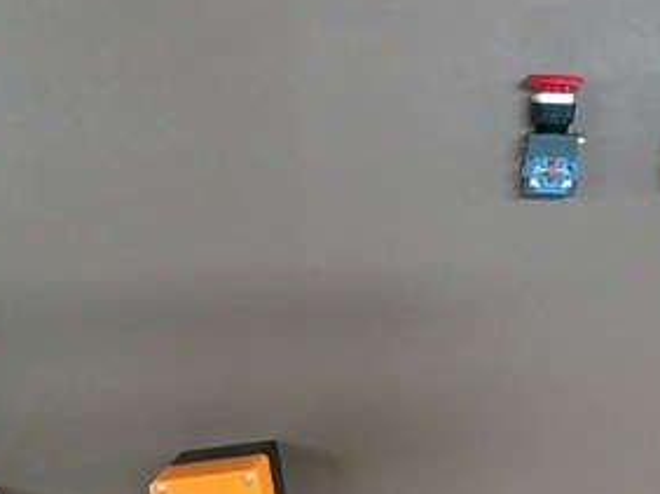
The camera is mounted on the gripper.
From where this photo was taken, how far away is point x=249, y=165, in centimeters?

63.0 centimetres

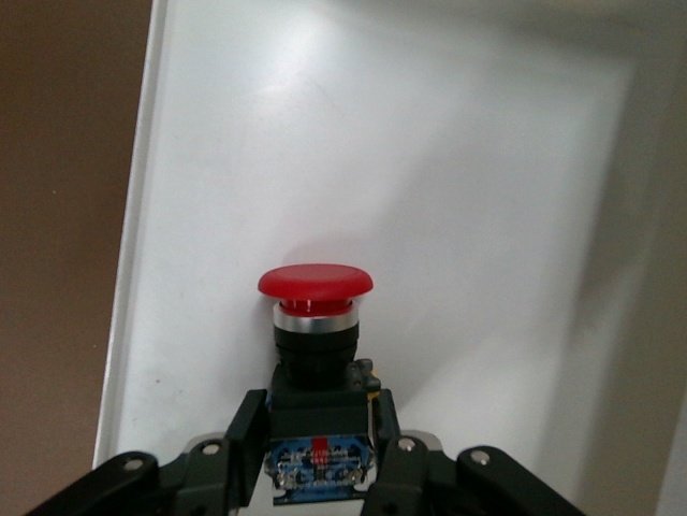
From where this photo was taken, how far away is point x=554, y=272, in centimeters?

17.5 centimetres

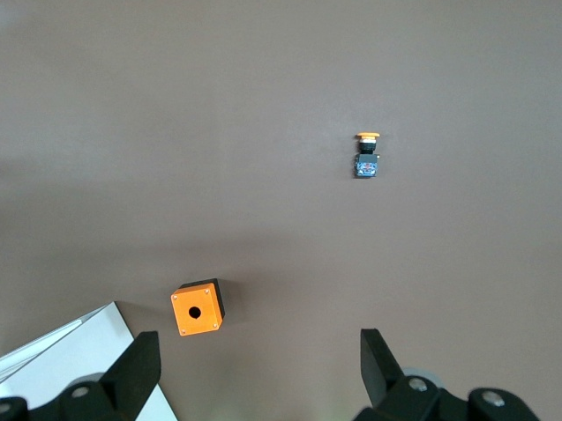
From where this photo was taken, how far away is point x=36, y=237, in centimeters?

66.2 centimetres

